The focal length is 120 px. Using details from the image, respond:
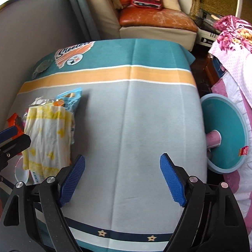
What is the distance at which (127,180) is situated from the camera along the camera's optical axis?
0.184 meters

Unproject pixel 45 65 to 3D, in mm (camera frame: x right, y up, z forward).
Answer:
(-285, 215, 315)

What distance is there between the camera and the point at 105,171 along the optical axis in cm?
19.4

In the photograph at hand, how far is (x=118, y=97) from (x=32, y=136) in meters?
0.194

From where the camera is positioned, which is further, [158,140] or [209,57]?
[209,57]

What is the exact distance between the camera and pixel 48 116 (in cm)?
16.8

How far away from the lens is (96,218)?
162mm

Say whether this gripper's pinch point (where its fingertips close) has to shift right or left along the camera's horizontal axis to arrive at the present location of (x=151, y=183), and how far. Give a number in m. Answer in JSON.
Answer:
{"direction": "right", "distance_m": 0.045}

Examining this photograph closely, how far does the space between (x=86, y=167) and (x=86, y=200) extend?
6.4 centimetres

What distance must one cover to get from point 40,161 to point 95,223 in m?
0.151

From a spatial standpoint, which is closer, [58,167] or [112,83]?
[58,167]

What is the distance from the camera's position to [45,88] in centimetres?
29.0

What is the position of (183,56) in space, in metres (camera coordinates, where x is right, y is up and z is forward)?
(0.176, 0.209, 0.284)

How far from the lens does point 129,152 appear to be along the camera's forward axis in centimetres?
20.2

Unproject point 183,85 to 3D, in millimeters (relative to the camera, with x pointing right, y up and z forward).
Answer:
(133, 91, 239)

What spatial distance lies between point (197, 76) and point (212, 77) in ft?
1.084

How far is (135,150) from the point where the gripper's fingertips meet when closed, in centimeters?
7.5

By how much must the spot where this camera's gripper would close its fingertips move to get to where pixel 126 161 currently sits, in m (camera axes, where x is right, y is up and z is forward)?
(0.003, -0.026, 0.067)

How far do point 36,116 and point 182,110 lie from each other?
0.937 feet

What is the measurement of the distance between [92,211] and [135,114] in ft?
0.656

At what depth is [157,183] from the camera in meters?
0.177

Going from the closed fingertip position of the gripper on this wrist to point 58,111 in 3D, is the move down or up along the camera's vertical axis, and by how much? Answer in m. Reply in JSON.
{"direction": "up", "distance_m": 0.059}

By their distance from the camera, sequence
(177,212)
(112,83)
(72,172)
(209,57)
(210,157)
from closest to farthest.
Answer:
1. (72,172)
2. (177,212)
3. (112,83)
4. (210,157)
5. (209,57)

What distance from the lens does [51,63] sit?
1.106 ft

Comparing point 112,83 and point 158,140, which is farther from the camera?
point 112,83

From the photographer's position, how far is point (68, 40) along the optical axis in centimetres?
65.7

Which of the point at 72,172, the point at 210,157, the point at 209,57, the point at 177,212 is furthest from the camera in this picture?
the point at 209,57
